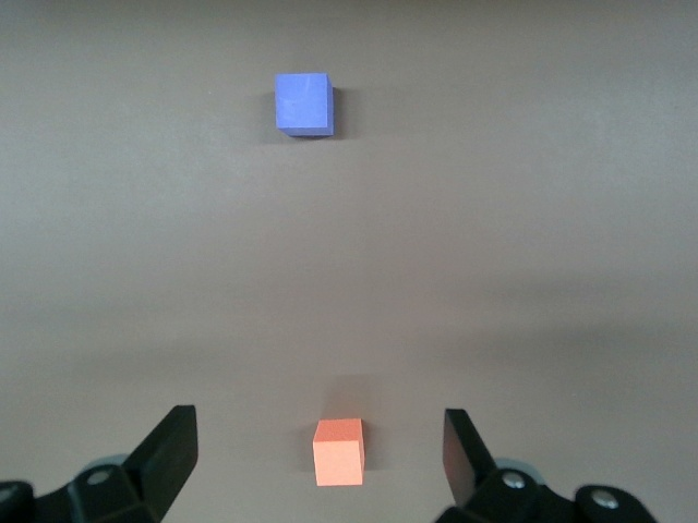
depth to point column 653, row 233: 53.2 cm.
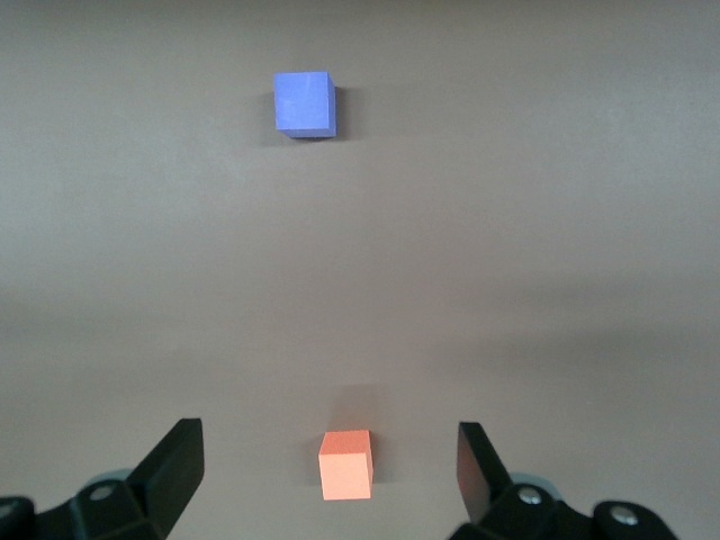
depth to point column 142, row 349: 59.6 cm.
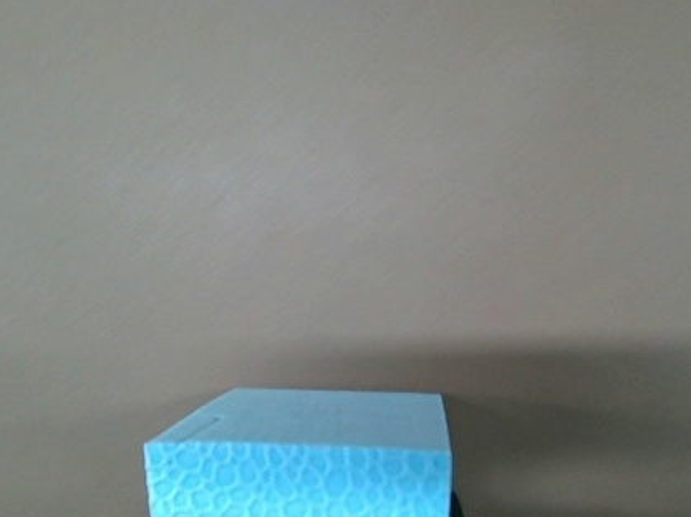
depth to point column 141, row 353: 19.2 cm.
